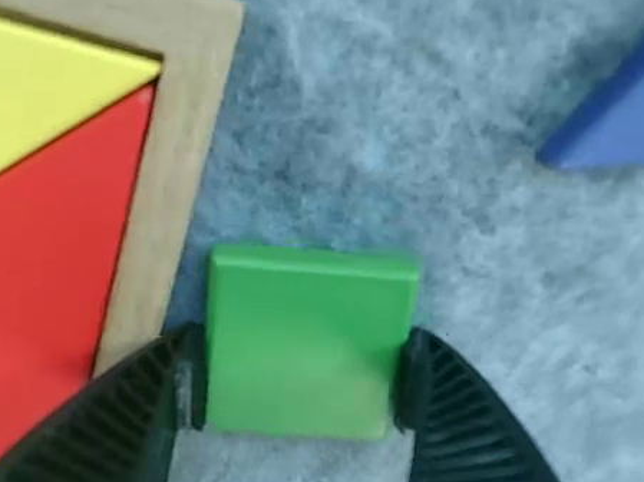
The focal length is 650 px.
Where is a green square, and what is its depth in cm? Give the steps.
Location: (307, 324)
Opposite edges: (208, 336), (399, 348)
Size in the image = √((399 - 208)² + (348 - 336)²) = 191 px
Physical size ≈ 3.2 cm
Depth = focal length · physical size / size in the image = 650 · 3.2 / 191 = 10.9 cm
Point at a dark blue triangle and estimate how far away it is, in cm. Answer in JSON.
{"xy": [638, 121], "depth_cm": 9.6}
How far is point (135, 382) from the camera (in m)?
0.10
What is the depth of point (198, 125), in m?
0.10
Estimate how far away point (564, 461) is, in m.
0.13
